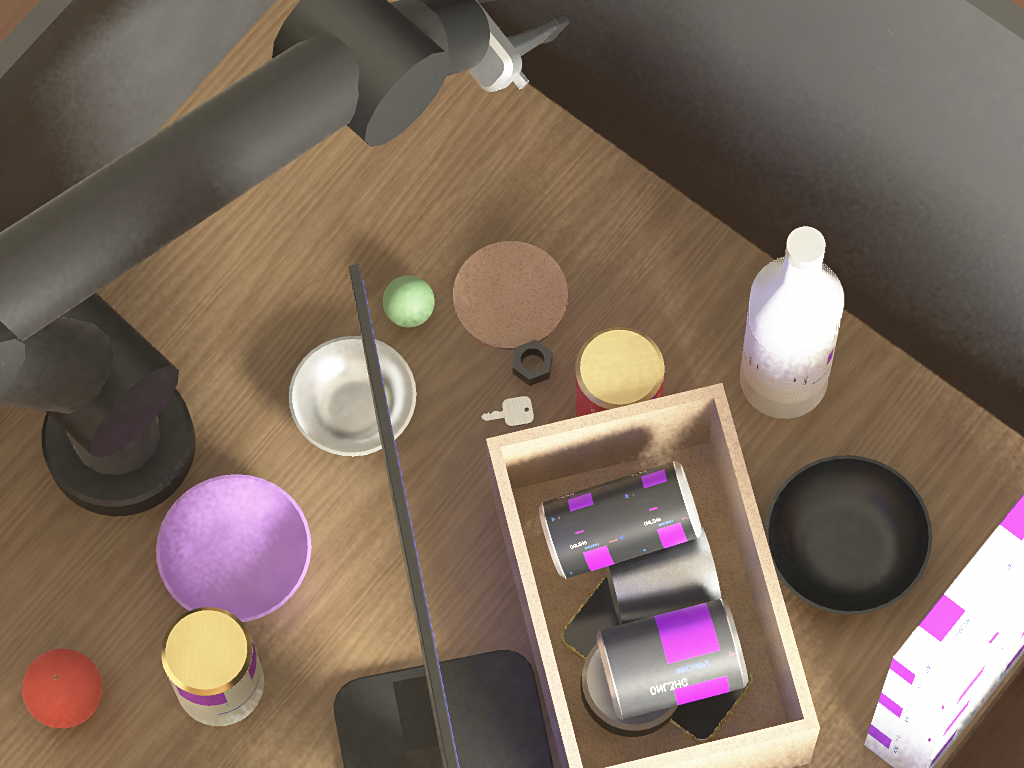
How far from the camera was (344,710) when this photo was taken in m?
2.721

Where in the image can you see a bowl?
(848, 534)

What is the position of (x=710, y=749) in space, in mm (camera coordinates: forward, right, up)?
(2591, 157, -289)

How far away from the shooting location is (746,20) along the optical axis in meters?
2.681

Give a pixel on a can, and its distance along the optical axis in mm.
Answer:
[620,519], 2658 mm

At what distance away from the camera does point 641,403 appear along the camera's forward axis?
269.1cm

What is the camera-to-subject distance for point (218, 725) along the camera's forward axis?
2722 mm

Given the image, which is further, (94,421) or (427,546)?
(427,546)

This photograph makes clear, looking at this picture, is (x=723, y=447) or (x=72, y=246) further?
(x=723, y=447)

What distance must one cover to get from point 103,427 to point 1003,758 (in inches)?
49.15

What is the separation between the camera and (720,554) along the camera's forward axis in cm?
276.8

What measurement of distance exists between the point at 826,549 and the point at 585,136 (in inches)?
17.09

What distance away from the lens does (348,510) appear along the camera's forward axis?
2791mm

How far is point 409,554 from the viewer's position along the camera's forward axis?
89.85 inches

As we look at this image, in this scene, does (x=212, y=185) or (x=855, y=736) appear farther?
(x=855, y=736)

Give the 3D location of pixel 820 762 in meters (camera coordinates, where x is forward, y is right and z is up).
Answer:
(2.708, 0.255, -0.313)

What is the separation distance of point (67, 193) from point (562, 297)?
559mm

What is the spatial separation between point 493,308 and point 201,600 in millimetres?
360

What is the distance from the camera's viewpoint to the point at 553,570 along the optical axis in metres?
2.766
